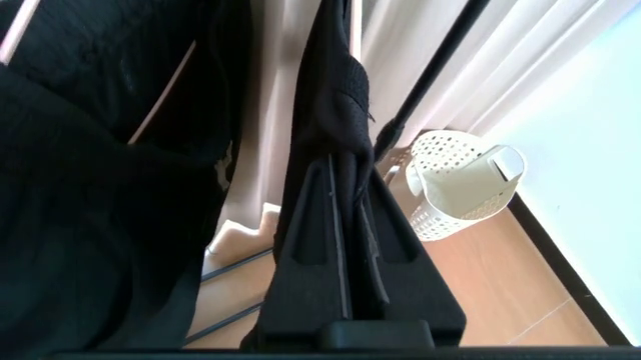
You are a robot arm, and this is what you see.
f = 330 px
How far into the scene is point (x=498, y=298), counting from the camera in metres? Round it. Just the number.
1.3
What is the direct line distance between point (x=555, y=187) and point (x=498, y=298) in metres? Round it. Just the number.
0.5
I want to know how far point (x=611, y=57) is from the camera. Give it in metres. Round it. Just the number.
1.0
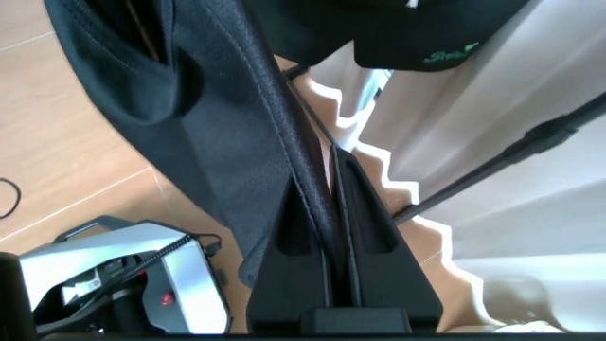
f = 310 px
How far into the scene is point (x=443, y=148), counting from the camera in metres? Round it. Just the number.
0.9
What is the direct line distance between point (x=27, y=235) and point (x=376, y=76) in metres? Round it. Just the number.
1.3
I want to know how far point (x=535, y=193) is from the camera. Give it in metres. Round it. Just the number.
0.7
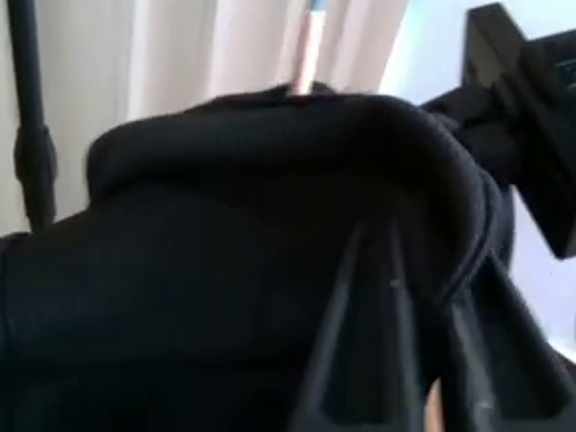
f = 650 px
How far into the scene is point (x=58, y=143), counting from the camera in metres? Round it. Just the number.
0.9
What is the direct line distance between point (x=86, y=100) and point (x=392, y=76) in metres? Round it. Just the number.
0.8
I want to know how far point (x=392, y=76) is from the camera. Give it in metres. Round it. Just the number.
1.5
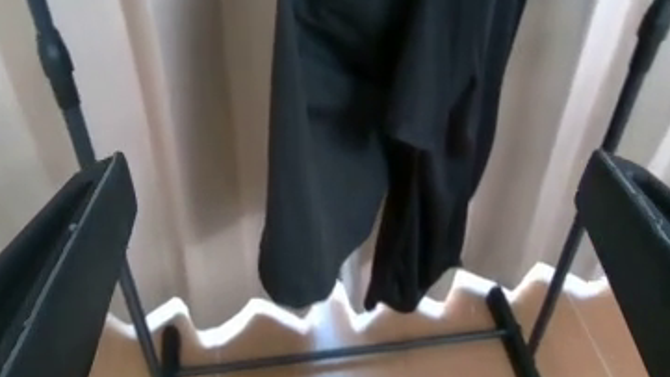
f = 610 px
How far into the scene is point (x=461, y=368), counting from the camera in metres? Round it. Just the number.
1.3
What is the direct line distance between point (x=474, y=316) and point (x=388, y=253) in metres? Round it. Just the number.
0.7
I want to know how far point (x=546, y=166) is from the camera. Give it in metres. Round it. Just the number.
1.2
